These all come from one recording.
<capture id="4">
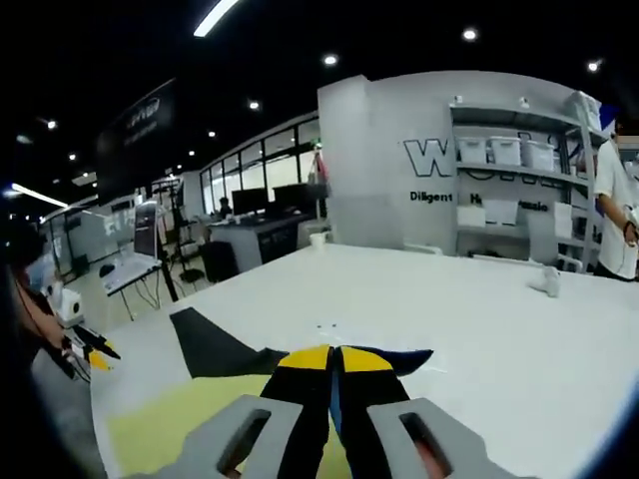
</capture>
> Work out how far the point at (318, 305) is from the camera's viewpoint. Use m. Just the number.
0.54
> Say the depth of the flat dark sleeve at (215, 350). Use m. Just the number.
0.36
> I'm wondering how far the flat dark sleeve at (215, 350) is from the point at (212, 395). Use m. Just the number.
0.13
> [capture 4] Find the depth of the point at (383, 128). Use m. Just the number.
2.24
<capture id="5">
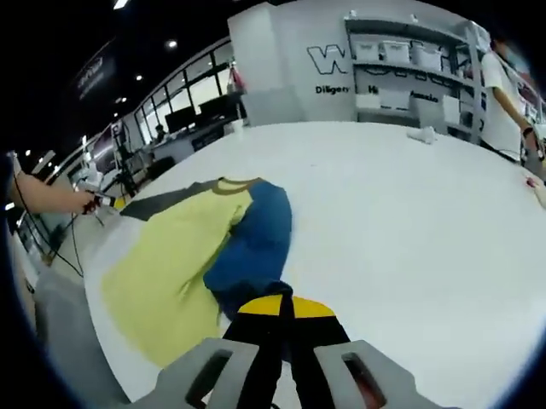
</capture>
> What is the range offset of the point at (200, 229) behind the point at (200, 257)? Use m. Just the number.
0.06
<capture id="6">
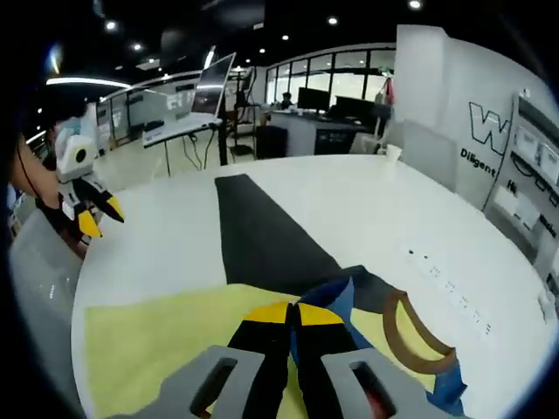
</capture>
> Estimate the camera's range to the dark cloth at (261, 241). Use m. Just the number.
0.27
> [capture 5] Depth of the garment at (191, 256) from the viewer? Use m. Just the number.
0.26
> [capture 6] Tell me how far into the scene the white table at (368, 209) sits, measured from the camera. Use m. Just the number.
0.38
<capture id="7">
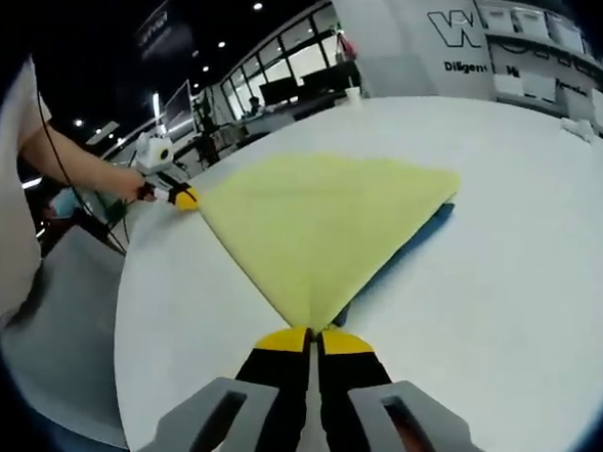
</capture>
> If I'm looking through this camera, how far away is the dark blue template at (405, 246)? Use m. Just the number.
0.15
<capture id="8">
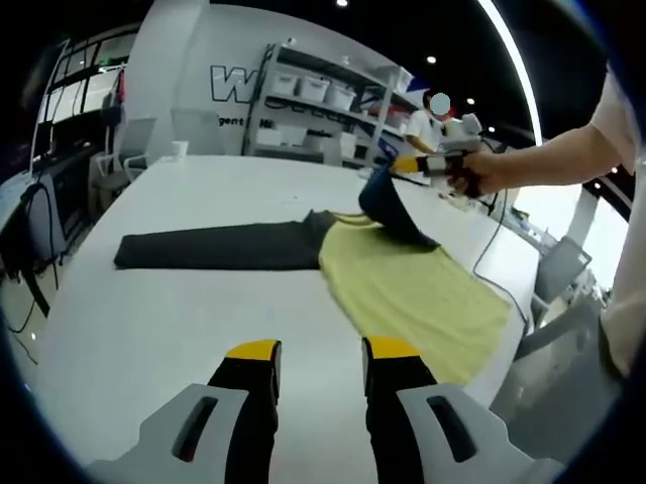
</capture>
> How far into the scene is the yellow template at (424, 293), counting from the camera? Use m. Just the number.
0.31
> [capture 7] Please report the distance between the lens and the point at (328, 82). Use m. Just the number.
2.57
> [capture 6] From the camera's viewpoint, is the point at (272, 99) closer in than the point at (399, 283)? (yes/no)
no
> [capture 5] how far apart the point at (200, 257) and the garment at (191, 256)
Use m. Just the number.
0.02
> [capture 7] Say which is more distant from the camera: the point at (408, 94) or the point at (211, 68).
point at (211, 68)
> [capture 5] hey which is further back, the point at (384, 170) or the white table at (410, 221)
point at (384, 170)
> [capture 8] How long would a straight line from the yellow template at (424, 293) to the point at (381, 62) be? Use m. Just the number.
3.67
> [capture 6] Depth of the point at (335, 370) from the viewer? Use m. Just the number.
0.04
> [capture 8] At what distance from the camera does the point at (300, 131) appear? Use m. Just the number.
2.26
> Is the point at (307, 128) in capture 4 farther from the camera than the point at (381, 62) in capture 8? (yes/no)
yes
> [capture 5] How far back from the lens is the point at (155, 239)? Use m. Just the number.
0.32
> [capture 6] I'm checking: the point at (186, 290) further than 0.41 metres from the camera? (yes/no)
no
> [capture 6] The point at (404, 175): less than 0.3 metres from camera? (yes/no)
no
